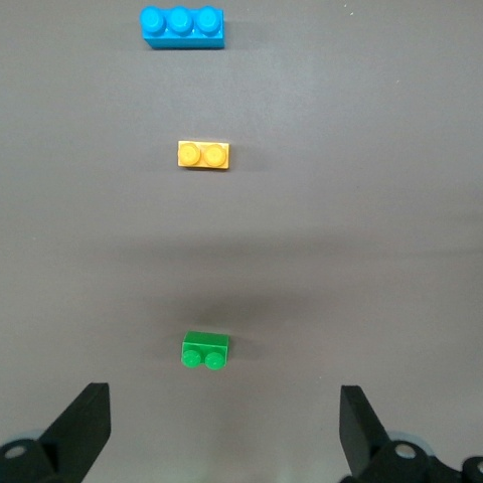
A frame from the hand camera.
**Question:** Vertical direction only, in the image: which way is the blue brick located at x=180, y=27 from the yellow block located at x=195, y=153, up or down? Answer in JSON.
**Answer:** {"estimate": "up"}

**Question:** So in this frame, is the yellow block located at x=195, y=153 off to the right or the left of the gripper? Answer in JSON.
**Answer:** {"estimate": "left"}

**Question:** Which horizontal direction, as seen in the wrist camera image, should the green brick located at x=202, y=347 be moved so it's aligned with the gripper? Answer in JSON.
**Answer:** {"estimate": "right"}

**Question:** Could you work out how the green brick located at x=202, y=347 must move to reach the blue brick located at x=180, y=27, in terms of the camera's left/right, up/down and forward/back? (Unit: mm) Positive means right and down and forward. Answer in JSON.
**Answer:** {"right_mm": -13, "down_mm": -388, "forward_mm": -99}

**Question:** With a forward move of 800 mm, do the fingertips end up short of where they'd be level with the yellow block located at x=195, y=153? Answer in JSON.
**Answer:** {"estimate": false}

